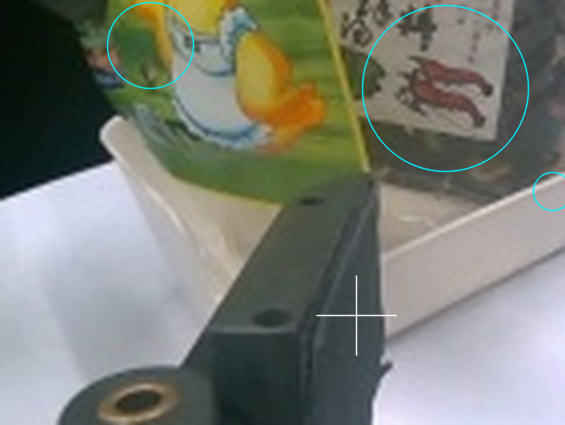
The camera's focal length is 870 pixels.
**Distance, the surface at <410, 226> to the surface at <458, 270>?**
~6.4 cm.

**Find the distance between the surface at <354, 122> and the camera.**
~26.9 cm.

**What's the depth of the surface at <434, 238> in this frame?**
~37.0 cm.

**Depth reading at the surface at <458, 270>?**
~38.5 cm.

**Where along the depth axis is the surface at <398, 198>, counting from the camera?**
~43.8 cm.

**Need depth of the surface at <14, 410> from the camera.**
~42.3 cm.

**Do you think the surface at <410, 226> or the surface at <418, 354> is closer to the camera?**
The surface at <418, 354>.

